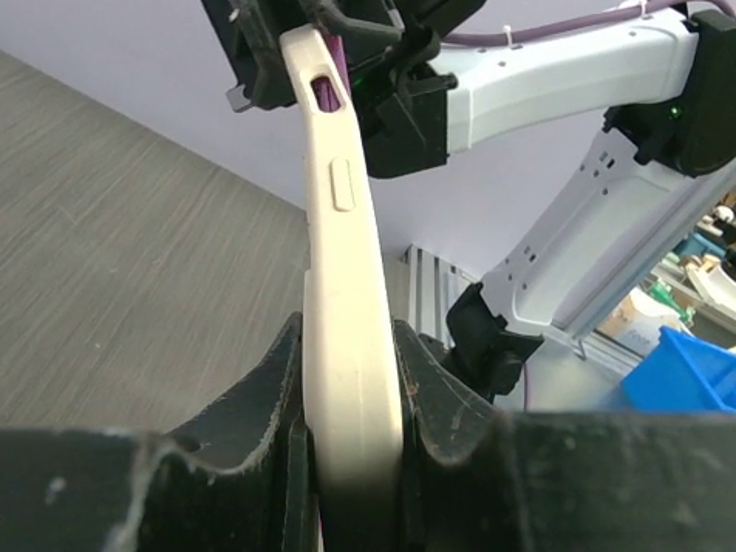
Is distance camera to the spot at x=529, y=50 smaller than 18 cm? no
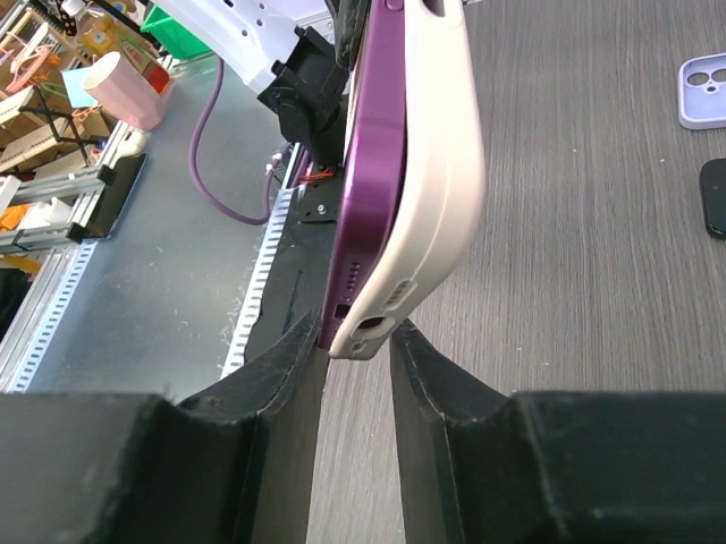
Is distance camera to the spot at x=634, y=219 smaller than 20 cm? no
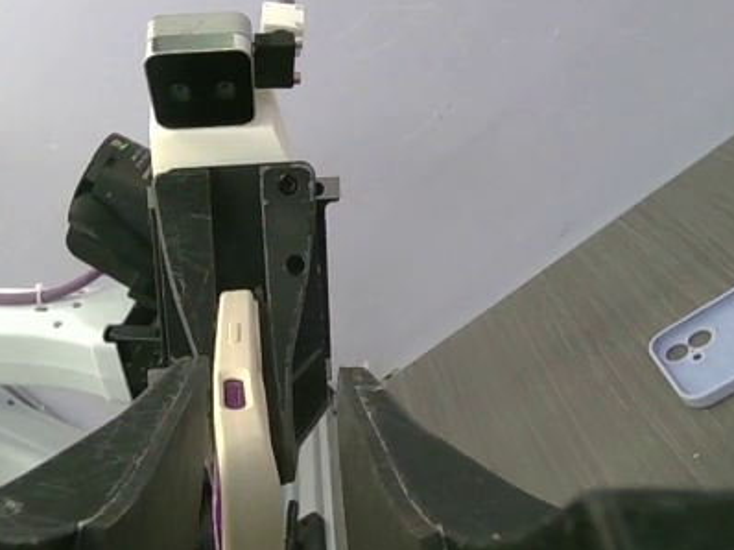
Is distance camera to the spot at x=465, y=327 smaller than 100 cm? yes
